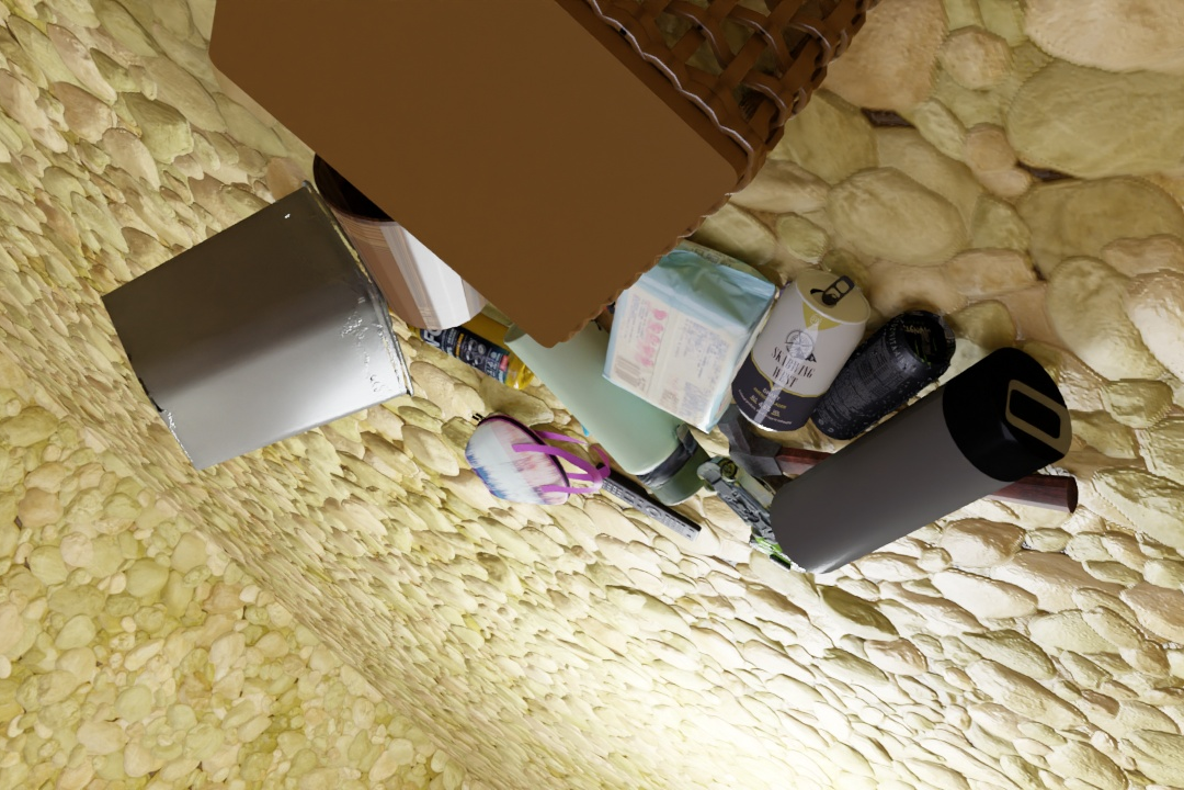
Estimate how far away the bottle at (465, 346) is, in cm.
101.7
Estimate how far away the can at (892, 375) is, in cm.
74.2
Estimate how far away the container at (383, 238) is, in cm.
85.1
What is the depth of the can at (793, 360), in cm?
73.3
